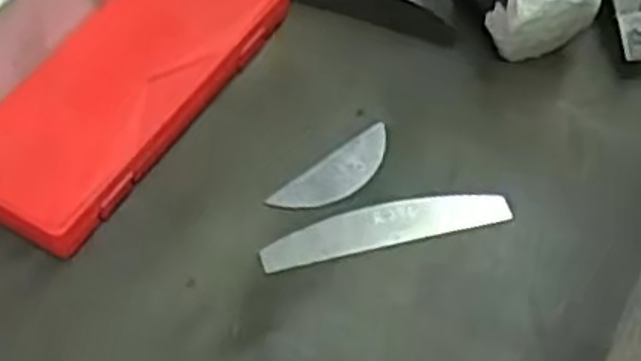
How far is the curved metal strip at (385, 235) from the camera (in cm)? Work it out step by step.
Edge pixels: (258, 256), (507, 201)
True size ≈ 15.6 cm
Size in the image = √((507 - 258)² + (256 - 201)²) = 255 px
Focal length ≈ 940 px
Distance from the camera = focal length × true size / size in the image = 940 × 15.6 / 255 = 57.5 cm
